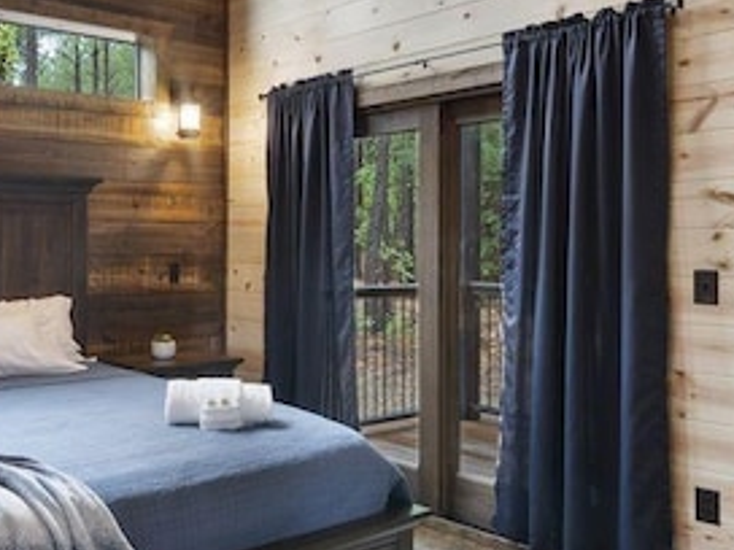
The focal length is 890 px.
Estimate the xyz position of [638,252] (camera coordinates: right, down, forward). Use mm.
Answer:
(944, -85, 3498)

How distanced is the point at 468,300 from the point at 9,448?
96.9 inches

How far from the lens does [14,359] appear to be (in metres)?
3.67

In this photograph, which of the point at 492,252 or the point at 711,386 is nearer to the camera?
the point at 711,386

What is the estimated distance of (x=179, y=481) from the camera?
231 centimetres

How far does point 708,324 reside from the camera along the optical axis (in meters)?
3.47

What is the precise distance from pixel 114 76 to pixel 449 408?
2.49m

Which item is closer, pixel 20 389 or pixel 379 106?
pixel 20 389

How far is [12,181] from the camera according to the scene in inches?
161

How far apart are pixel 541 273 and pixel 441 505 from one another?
131cm

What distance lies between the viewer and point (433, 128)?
4.32 metres

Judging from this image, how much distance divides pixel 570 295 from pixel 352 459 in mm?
1269

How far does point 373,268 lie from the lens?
469 centimetres

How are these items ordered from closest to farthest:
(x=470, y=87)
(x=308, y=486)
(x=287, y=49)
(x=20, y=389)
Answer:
1. (x=308, y=486)
2. (x=20, y=389)
3. (x=470, y=87)
4. (x=287, y=49)

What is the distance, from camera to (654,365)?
3511 millimetres

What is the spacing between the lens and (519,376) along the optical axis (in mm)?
3893

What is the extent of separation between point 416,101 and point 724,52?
53.8 inches

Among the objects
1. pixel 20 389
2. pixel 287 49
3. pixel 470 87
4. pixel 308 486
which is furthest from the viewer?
pixel 287 49

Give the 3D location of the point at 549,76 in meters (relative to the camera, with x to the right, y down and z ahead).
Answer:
(0.69, -0.79, 3.74)

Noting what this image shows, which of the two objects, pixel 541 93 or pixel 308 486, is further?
pixel 541 93

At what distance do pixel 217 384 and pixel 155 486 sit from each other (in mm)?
632

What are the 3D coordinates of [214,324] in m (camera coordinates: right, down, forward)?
(-0.91, 0.30, 5.25)

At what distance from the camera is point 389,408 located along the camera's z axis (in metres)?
4.92
